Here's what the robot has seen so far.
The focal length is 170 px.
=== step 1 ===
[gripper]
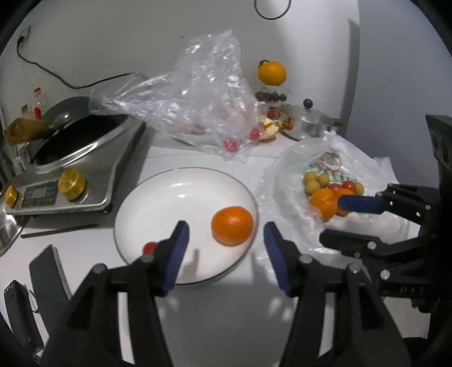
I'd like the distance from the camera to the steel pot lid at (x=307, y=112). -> That's 40.3 cm.
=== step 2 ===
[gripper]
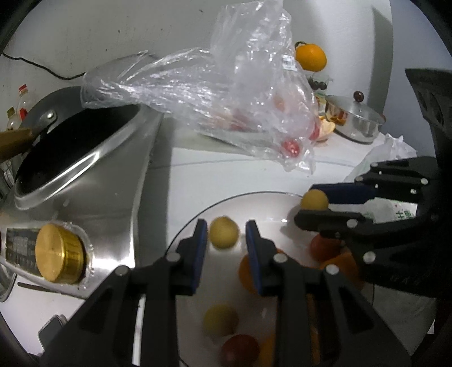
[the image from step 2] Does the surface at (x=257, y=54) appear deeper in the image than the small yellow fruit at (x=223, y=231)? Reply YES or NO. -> YES.
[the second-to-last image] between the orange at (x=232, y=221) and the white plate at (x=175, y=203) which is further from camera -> That would be the white plate.
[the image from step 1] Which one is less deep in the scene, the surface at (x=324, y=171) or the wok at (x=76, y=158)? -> That would be the wok at (x=76, y=158).
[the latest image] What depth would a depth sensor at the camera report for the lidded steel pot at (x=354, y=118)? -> Somewhere near 27.2 cm.
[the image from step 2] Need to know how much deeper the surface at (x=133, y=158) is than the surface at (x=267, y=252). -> The surface at (x=133, y=158) sits 5.5 cm further back.
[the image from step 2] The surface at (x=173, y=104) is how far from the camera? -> Depth: 22.5 cm.
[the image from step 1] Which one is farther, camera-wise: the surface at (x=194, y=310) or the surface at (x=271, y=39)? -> It would be the surface at (x=271, y=39).
